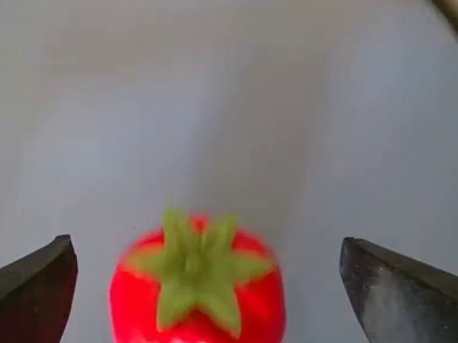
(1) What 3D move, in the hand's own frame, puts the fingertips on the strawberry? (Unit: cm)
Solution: Left by 0.3 centimeters, down by 2.2 centimeters, forward by 0.6 centimeters.
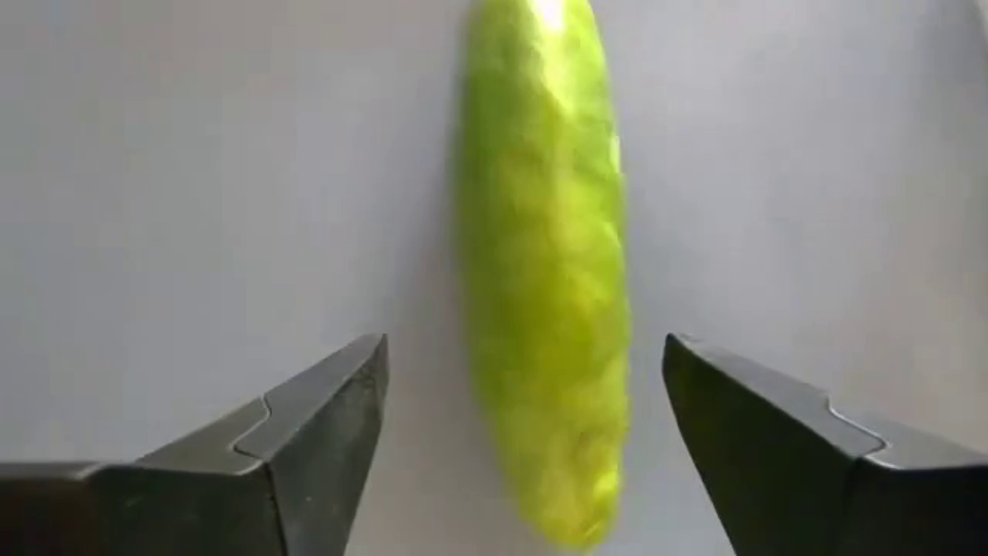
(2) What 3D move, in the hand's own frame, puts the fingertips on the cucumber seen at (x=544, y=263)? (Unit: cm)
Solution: Right by 0.2 centimeters, up by 1.7 centimeters, forward by 1.9 centimeters.
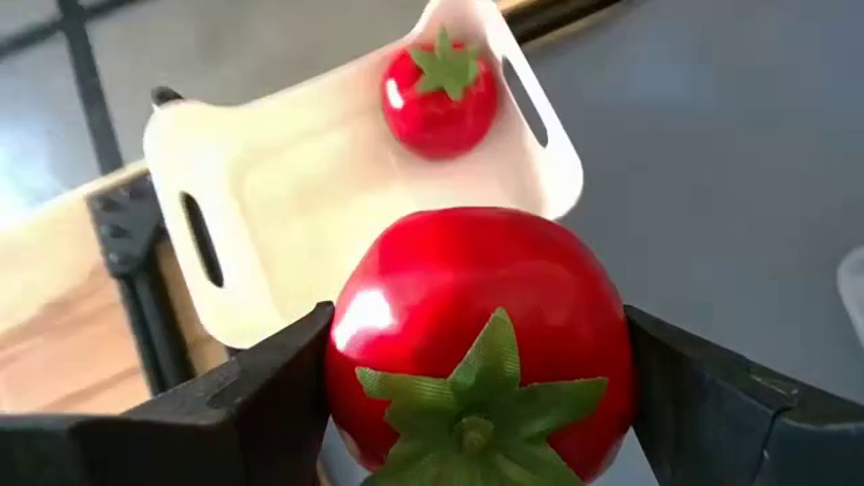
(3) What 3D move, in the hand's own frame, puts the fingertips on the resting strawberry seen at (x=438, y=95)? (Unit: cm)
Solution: Left by 0.9 centimeters, up by 5.2 centimeters, forward by 15.7 centimeters.
